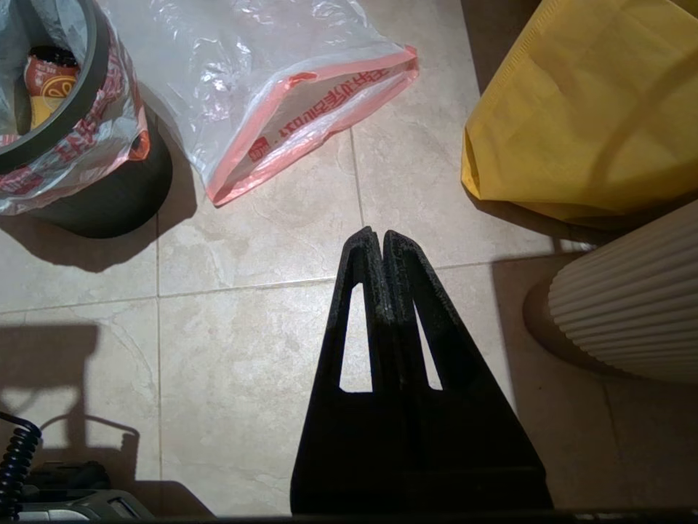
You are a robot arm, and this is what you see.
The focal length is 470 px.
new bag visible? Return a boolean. true
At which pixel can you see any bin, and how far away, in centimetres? (112, 196), 58 centimetres
